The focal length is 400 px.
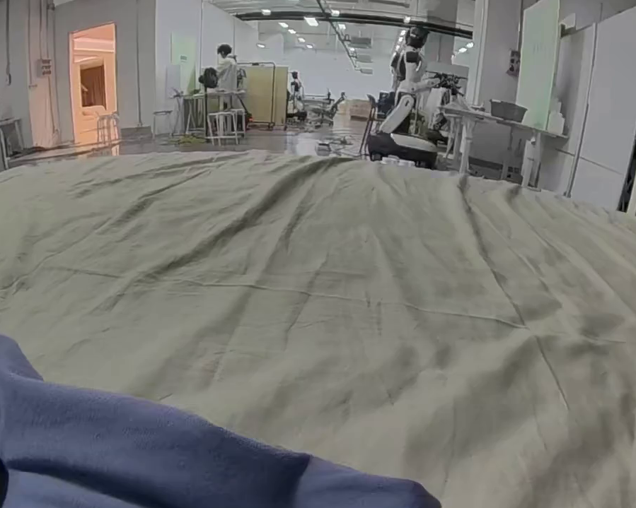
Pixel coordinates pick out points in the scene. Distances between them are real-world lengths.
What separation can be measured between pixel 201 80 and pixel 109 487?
6.58 metres

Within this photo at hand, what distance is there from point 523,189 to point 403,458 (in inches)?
36.05

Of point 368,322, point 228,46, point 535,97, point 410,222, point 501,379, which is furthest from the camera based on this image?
point 228,46

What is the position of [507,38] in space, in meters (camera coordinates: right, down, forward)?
(2.592, -3.153, 4.854)

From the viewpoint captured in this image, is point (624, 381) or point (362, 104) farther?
point (362, 104)

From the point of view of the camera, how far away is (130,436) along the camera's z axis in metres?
0.12

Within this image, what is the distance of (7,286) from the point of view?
270 mm

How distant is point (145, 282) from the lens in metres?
0.28

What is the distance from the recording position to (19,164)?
16.511 ft

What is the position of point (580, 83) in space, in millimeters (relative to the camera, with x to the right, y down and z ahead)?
(2269, -1648, 2952)

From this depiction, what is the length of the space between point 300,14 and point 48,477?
780.0 centimetres

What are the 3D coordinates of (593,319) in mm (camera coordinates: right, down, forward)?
(242, 42, 300)

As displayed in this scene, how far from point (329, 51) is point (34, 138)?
5.35 m

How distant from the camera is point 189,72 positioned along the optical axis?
6920mm

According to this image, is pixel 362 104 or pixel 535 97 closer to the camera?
pixel 535 97

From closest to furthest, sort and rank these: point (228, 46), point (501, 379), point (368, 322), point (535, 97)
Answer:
point (501, 379) → point (368, 322) → point (535, 97) → point (228, 46)

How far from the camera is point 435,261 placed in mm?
370

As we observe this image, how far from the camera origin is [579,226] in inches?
25.19

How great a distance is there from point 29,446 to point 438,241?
39.9 centimetres

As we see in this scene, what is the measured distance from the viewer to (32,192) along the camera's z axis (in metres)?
0.62

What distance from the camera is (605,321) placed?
0.30 metres

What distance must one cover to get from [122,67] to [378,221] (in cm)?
764.9

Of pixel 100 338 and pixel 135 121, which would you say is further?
pixel 135 121
